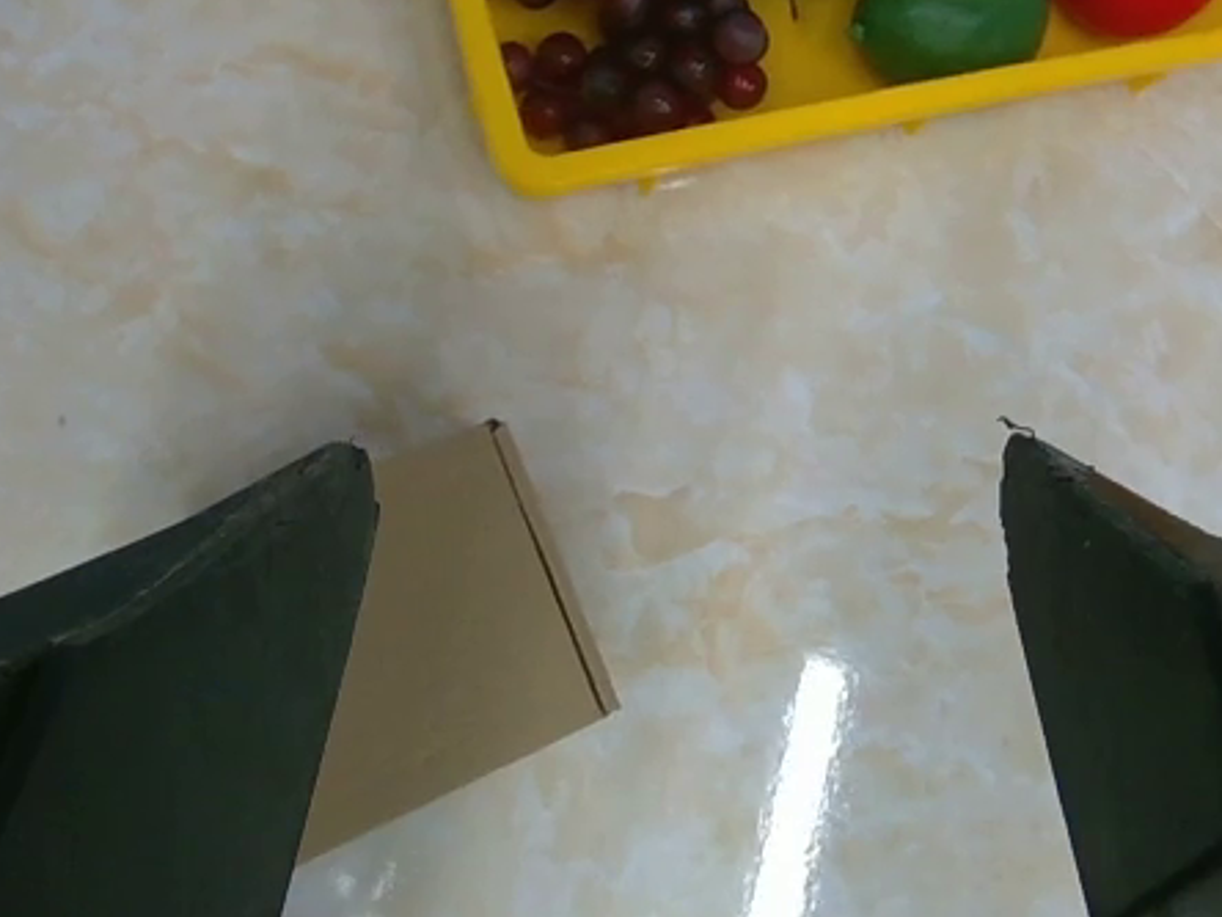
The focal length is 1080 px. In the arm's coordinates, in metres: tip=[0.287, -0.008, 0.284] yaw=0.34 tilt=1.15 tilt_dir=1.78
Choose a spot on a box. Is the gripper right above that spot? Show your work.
Box: at (474, 670)
Going straight down, the gripper lands at: (505, 551)
Gap right in the picture ~ -0.008 m
Gap up in the picture ~ -0.037 m
Picture right, in the arm's axes = (cos(yaw), sin(yaw)) = (cos(0.34), sin(0.34)) = (0.943, 0.333)
Picture up, in the arm's axes = (-sin(yaw), cos(yaw)) = (-0.333, 0.943)
Move = gap right * picture right + gap up * picture up = -0.008 * (0.943, 0.333) + (-0.037) * (-0.333, 0.943) = (0.005, -0.038) m
New position = tip + move = (0.287, -0.008) + (0.005, -0.038) = (0.292, -0.046) m
Distance to move = sqrt(0.005**2 + (-0.038)**2) = 0.038 m
Lined up (within 0.02 m)? 0.038 >= 0.02, so no
